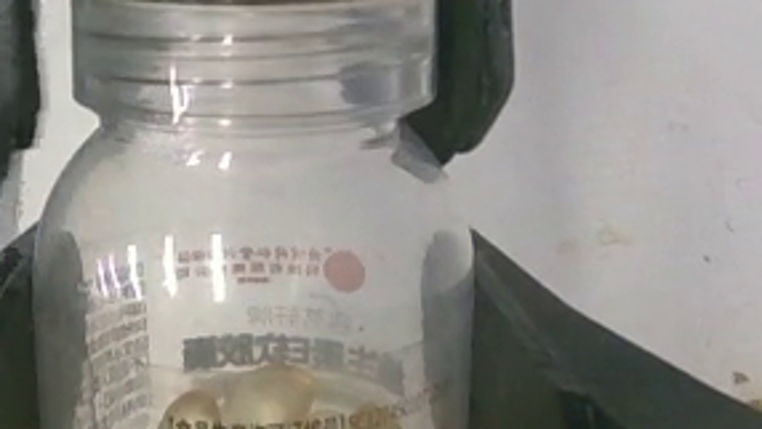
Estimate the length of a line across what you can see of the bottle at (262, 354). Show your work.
Real size ≈ 4.6 cm
Edge pixels: (38, 354), (467, 354)
Size in the image = 467 − 38 = 429 px
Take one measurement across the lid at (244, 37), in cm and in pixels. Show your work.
Real size ≈ 3.6 cm
Edge pixels: (75, 37), (432, 37)
Size in the image = 432 − 75 = 357 px
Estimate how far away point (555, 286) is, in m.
0.31
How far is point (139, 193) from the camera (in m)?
0.10
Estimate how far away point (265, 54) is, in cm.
9.5
